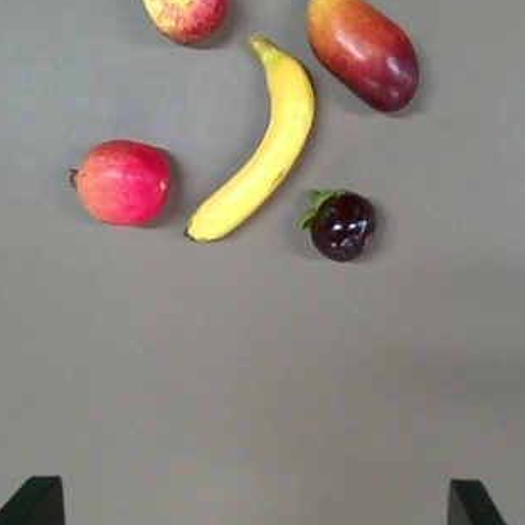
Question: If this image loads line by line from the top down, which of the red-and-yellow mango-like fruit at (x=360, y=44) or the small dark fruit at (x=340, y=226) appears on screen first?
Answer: The red-and-yellow mango-like fruit.

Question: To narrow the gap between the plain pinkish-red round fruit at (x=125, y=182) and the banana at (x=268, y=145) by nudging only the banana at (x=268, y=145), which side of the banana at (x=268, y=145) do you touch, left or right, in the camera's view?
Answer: Right.

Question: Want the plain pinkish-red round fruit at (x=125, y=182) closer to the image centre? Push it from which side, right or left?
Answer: Left.

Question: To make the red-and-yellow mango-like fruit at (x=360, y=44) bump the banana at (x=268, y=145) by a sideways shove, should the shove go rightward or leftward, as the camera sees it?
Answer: Leftward.

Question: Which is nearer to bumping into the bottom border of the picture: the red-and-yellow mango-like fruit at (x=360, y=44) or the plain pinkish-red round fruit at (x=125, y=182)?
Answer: The plain pinkish-red round fruit.

